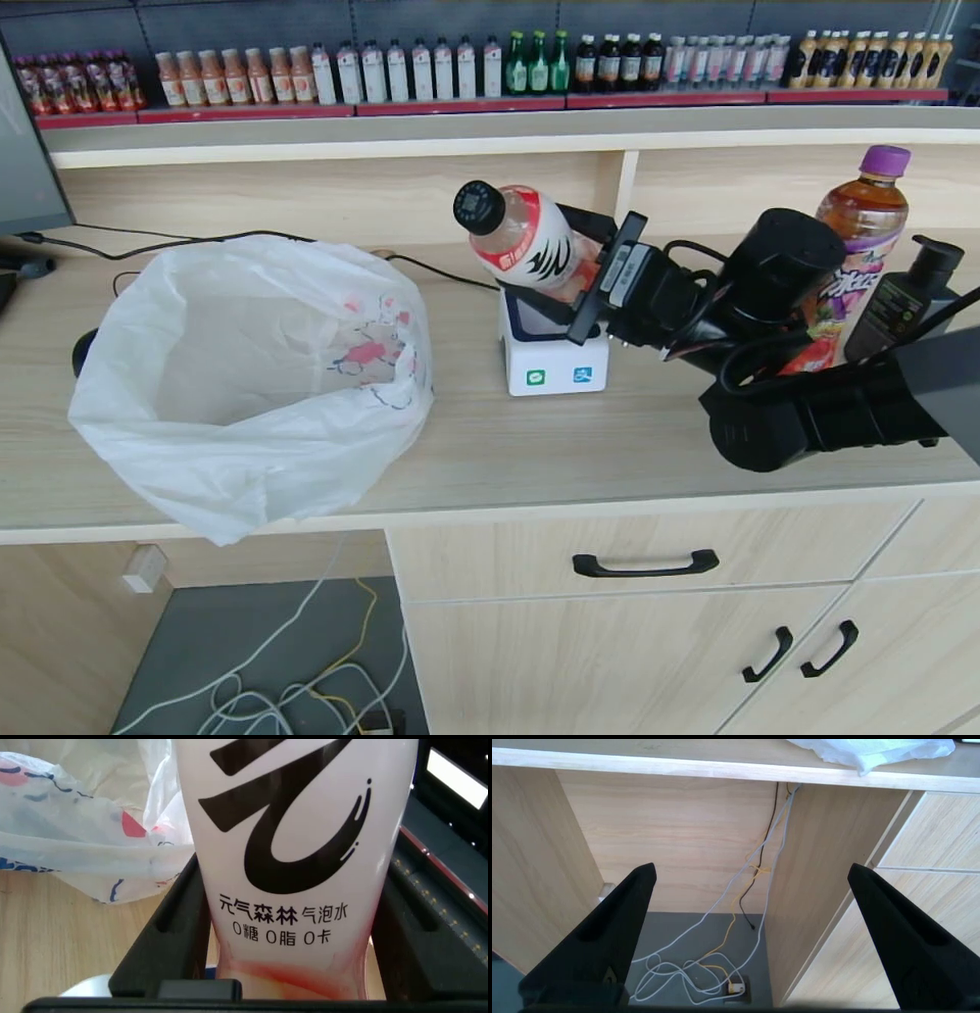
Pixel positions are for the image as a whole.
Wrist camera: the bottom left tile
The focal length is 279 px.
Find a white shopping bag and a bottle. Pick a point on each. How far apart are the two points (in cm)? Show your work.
White shopping bag: at (71, 816), depth ~ 15.6 cm
Bottle: at (289, 833), depth ~ 6.4 cm
Gap in the image plane ~ 11.7 cm
Depth gap = 15.6 - 6.4 = 9.2 cm
Straight-line distance = sqrt(gap in the image plane**2 + depth gap**2) = sqrt(11.7**2 + 9.2**2) = 14.9 cm
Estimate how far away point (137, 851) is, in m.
0.201
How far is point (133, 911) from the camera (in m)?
0.261
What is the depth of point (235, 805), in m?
0.063
